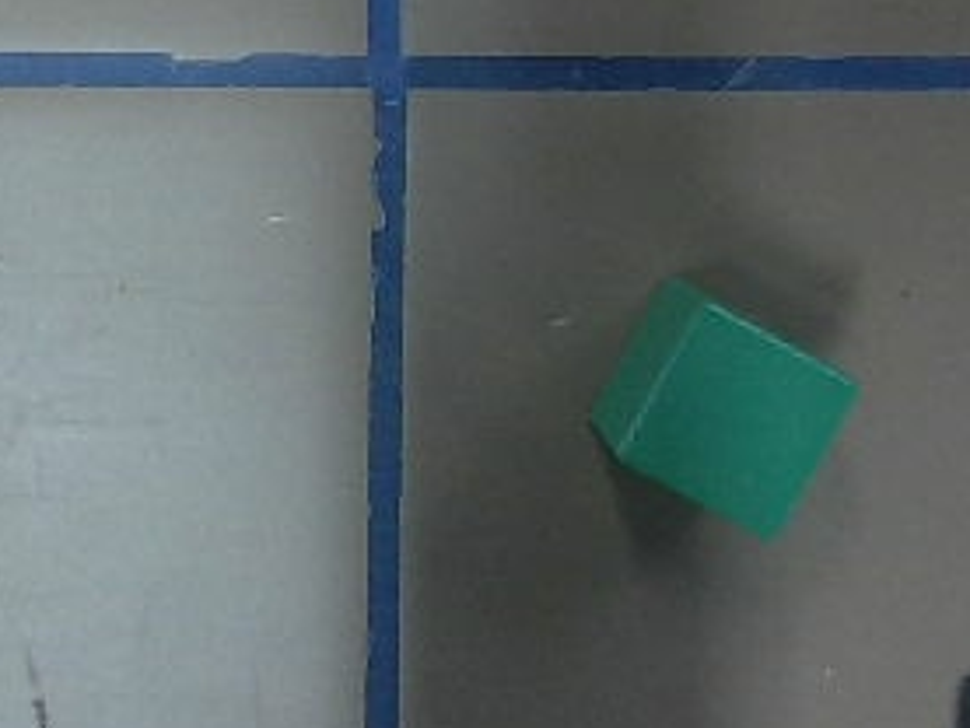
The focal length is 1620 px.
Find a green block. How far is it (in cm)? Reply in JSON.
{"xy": [719, 411], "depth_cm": 42.9}
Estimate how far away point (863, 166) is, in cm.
47.7
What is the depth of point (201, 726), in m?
0.487
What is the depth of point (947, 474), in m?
0.483
